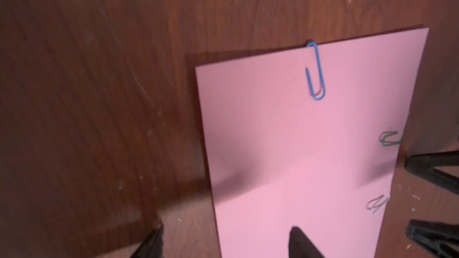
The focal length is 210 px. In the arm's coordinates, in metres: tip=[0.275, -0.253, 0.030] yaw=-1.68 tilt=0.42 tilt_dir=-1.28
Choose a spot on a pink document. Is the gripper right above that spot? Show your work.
Pink document: at (301, 164)
Where the gripper would land: (216, 211)
Offset right in the image: about 0.055 m
Offset up in the image: about 0.015 m
Image right, in the arm's axes = (cos(yaw), sin(yaw)) = (cos(-1.68), sin(-1.68)) = (-0.109, -0.994)
Image up, in the arm's axes = (-sin(yaw), cos(yaw)) = (0.994, -0.109)
Move = offset right * image right + offset up * image up = 0.055 * (-0.109, -0.994) + 0.015 * (0.994, -0.109) = (0.009, -0.056) m
Goal = tip + move = (0.275, -0.253) + (0.009, -0.056) = (0.284, -0.309) m
Length of the move = sqrt(0.009^2 + (-0.056)^2) = 0.057 m
Lined up (within 0.02 m)? 0.057 >= 0.02, so no
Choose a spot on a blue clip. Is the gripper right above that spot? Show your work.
Blue clip: at (312, 44)
Where the gripper would land: (216, 211)
Offset right in the image: about 0.051 m
Offset up in the image: about 0.079 m
Image right, in the arm's axes = (cos(yaw), sin(yaw)) = (cos(-1.68), sin(-1.68)) = (-0.109, -0.994)
Image up, in the arm's axes = (-sin(yaw), cos(yaw)) = (0.994, -0.109)
Move = offset right * image right + offset up * image up = 0.051 * (-0.109, -0.994) + 0.079 * (0.994, -0.109) = (0.073, -0.059) m
Goal = tip + move = (0.275, -0.253) + (0.073, -0.059) = (0.348, -0.312) m
Length of the move = sqrt(0.073^2 + (-0.059)^2) = 0.094 m
Lined up (within 0.02 m)? 0.094 >= 0.02, so no
